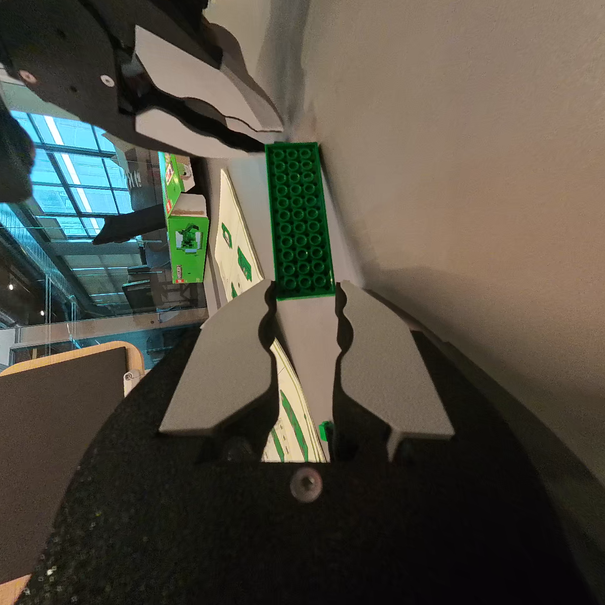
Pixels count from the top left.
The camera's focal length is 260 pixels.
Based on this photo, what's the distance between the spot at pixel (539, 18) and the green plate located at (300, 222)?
10.5cm or so.

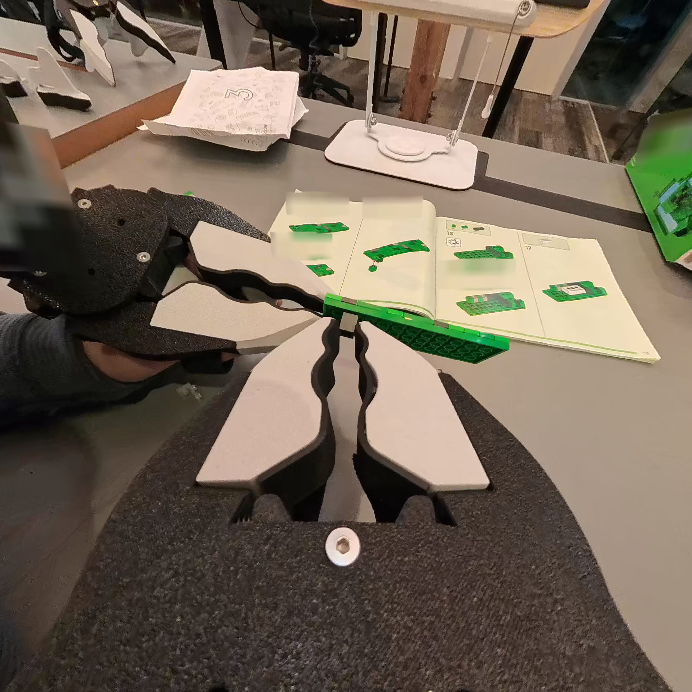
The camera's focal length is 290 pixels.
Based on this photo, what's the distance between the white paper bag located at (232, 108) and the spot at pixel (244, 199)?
15.5cm or so.

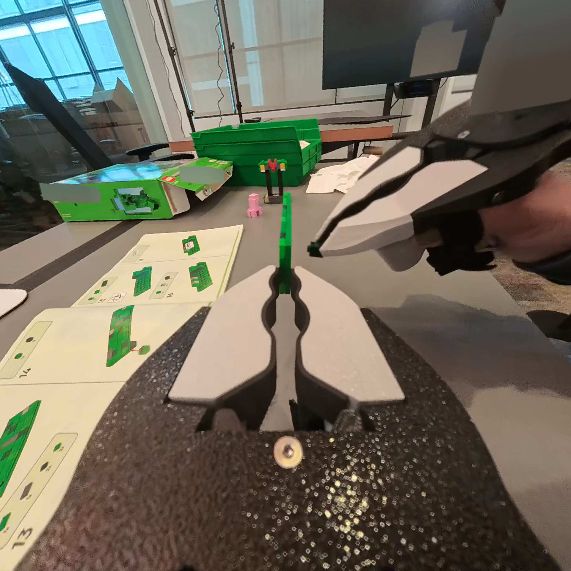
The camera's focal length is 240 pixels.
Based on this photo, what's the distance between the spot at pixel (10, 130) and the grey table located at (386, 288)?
440.8cm or so.

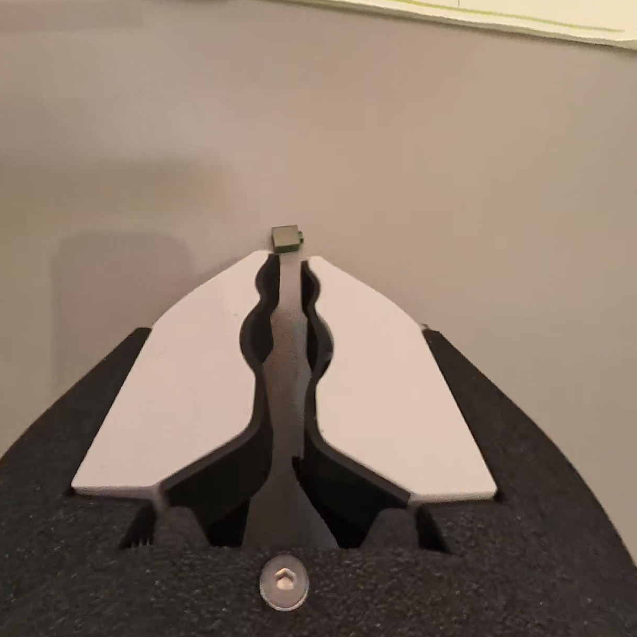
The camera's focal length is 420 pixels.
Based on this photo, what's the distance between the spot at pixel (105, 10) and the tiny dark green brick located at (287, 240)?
13.3cm or so.

